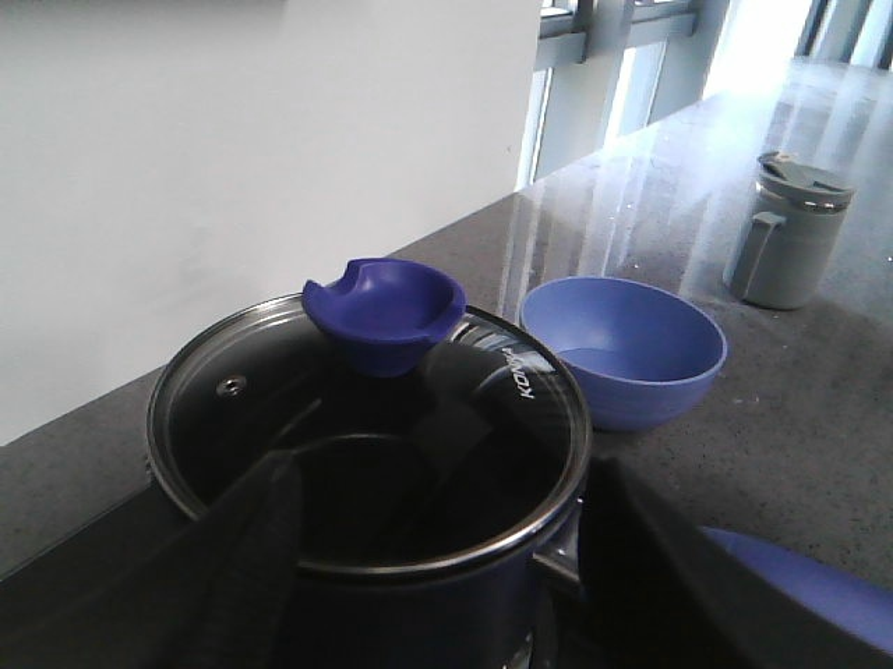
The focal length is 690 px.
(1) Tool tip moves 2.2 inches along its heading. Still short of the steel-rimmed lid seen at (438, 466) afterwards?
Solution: Yep.
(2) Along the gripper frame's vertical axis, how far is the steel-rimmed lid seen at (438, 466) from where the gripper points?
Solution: Down by 2.5 inches.
